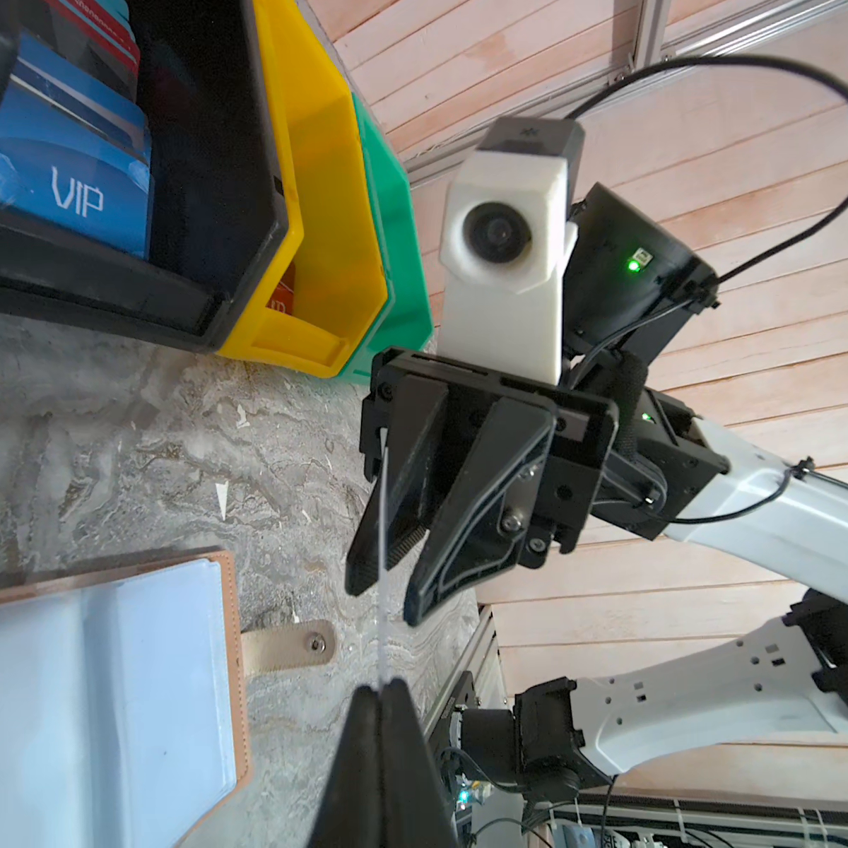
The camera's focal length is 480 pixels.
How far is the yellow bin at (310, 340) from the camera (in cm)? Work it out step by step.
Real size ≈ 18.5 cm
Opposite edges: (298, 370), (329, 58)
Size in pixels = √((329 − 298)² + (370 − 58)²) = 314 px
Depth = focal length × real size ÷ size in pixels = 480 × 18.5 ÷ 314 = 28.3 cm
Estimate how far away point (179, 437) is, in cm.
23.8
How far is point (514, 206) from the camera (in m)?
0.139
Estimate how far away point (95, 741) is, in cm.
16.3
